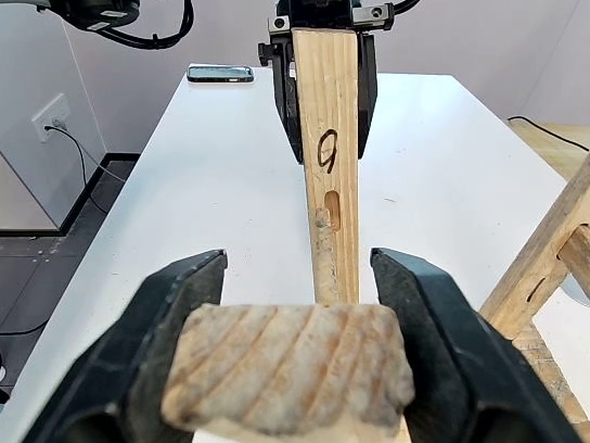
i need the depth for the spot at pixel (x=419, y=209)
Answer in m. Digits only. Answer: 0.452
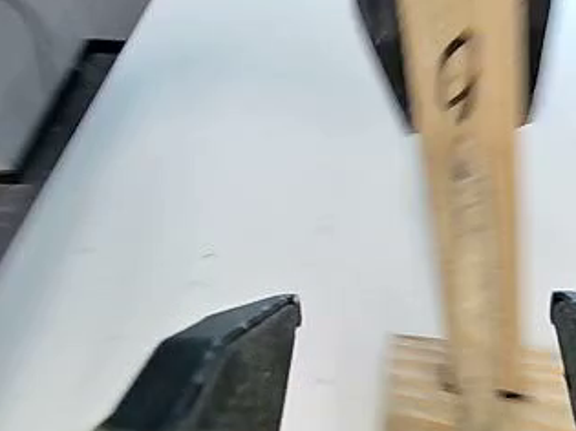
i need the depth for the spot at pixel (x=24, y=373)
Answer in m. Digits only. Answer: 0.325
